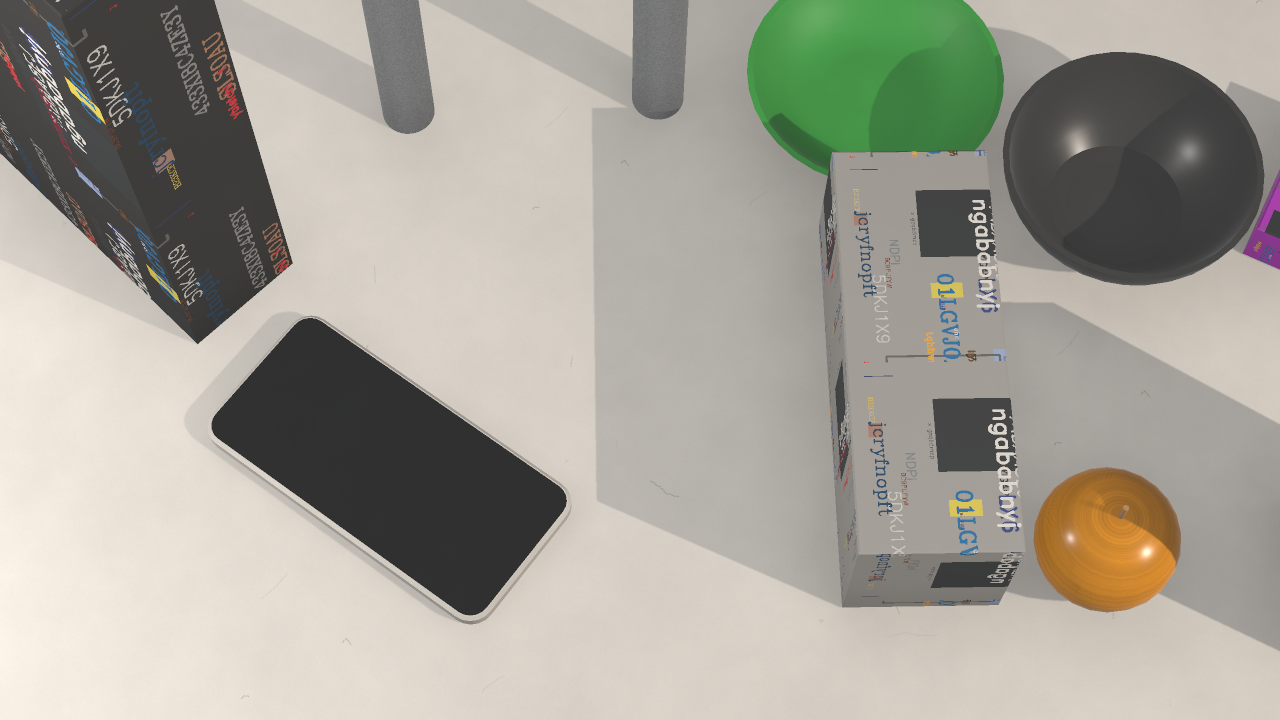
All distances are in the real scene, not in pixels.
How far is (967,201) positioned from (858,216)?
49 mm

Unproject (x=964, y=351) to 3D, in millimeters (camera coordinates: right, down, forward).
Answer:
(139, -4, 925)

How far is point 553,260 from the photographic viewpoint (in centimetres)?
102.1

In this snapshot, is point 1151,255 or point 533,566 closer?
point 533,566

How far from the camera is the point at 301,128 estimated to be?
3.444 ft

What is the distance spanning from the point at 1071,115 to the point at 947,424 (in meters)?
0.21

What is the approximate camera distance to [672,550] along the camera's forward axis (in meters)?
0.96

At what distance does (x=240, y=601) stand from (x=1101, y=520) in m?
0.37

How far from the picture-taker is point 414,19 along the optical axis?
969 mm

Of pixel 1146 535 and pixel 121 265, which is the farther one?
pixel 121 265

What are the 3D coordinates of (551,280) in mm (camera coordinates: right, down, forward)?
(-42, -37, 1017)

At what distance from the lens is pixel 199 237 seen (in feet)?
3.06

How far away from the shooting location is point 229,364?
997mm

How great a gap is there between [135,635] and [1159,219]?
510 millimetres

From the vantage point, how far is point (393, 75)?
1001 mm

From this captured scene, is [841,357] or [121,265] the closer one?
[841,357]

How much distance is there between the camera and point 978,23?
1.05 meters
